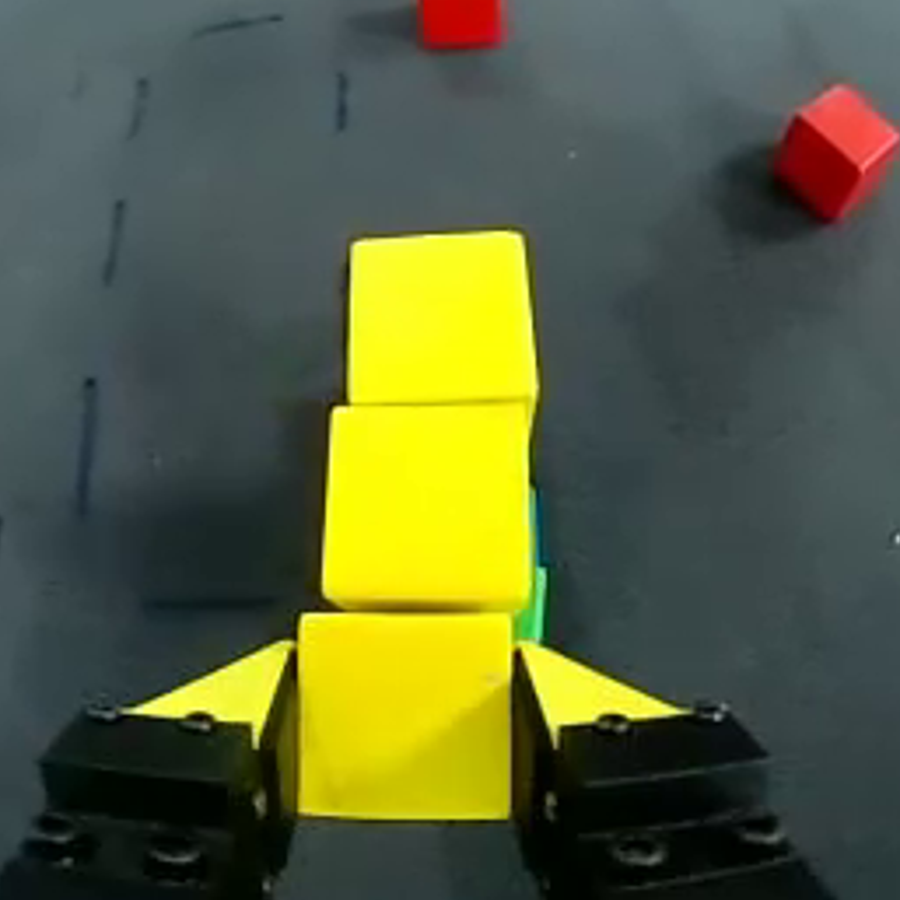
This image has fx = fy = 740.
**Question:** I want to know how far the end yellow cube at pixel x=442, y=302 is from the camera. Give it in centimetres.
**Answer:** 12.2cm

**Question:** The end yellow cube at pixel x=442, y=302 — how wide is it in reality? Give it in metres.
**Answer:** 0.030m

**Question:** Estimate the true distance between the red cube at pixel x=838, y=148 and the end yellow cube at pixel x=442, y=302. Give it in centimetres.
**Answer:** 16.5cm

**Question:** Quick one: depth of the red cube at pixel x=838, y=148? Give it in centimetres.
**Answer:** 19.9cm

